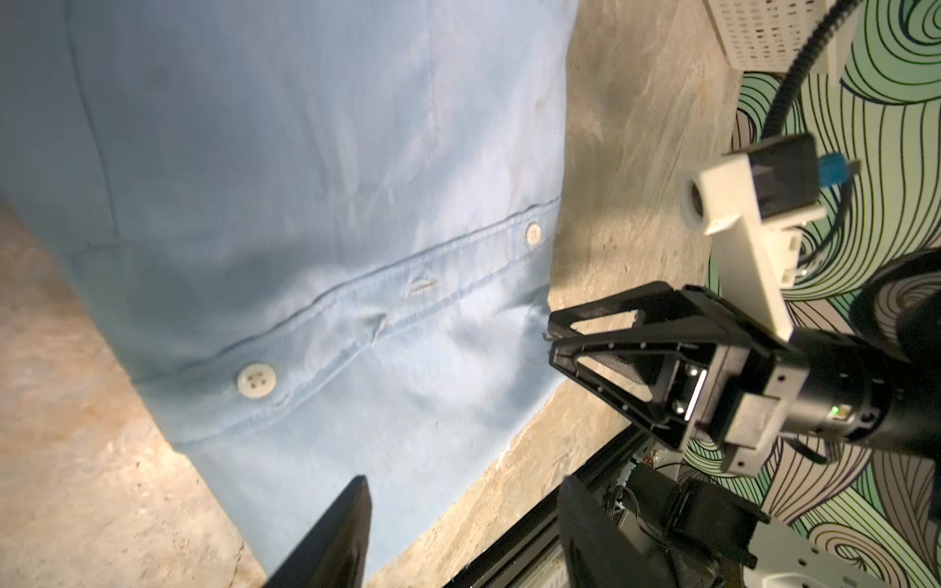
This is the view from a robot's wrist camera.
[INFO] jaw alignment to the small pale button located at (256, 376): left by 0.07 m, up by 0.01 m
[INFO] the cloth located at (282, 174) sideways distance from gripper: left by 0.06 m
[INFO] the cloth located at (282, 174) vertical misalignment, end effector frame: up by 0.07 m
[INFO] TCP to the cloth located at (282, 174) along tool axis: 0.06 m
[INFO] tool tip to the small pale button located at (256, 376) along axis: 0.04 m
